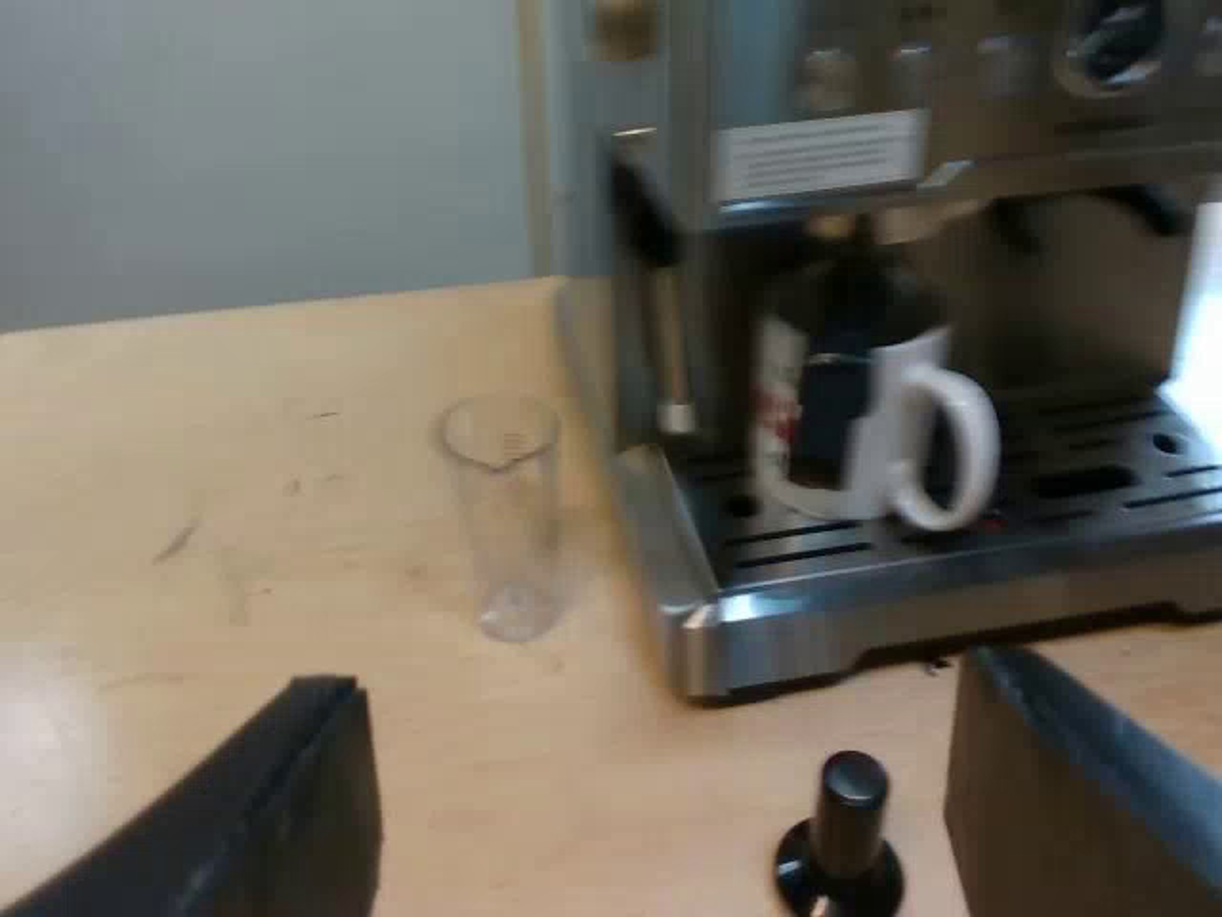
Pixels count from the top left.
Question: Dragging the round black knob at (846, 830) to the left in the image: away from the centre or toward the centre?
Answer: toward the centre

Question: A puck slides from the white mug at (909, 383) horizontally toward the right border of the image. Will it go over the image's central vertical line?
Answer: no

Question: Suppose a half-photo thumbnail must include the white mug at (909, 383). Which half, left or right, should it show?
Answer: right

